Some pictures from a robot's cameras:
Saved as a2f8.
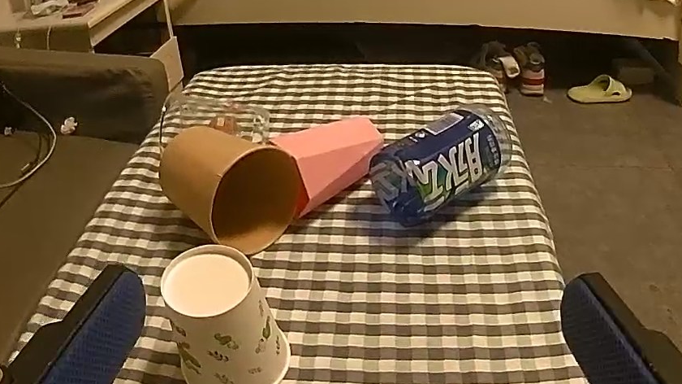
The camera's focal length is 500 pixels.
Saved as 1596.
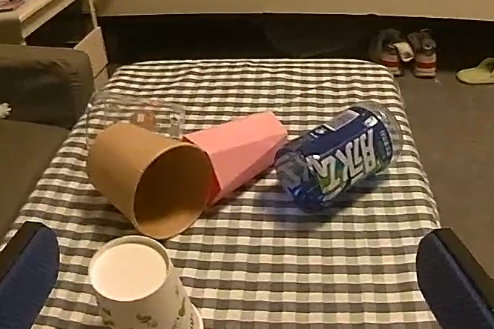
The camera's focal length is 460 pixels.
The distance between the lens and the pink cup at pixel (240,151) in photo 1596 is 41 centimeters.
